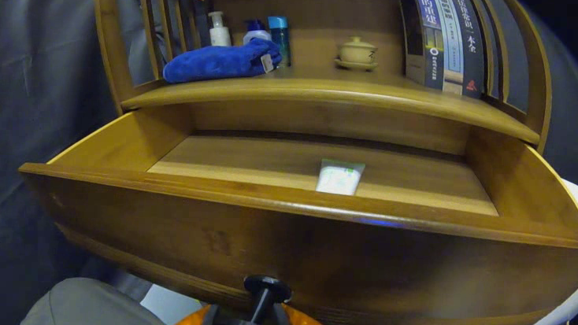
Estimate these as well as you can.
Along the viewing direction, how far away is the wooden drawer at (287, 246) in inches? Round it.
4 inches
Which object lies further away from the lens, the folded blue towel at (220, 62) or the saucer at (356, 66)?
The saucer
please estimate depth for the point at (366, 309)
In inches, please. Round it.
5 inches
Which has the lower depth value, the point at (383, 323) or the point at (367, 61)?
The point at (383, 323)
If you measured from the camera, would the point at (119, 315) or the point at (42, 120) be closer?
The point at (119, 315)
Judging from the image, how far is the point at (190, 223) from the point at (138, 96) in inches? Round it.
12 inches
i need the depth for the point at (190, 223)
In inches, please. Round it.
4 inches
